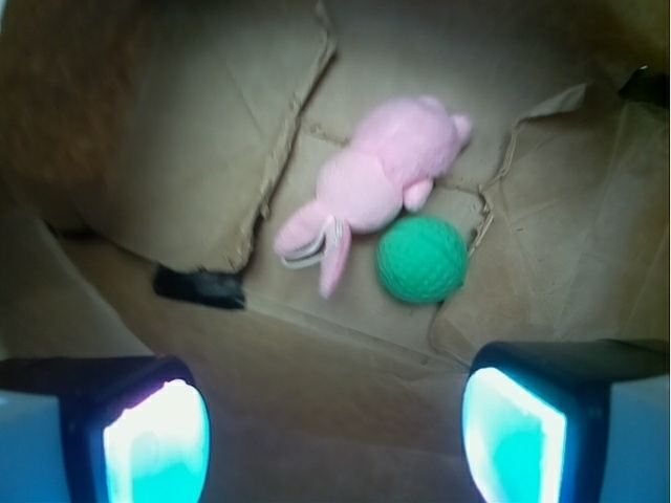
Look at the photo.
Question: If you spun the picture half a turn, which of the pink plush bunny or the green ball would sit higher in the frame?
Answer: the green ball

Question: If you pan a magnifier downward starting at the photo's top edge, which of the green ball or the pink plush bunny does it pass over first?
Answer: the pink plush bunny

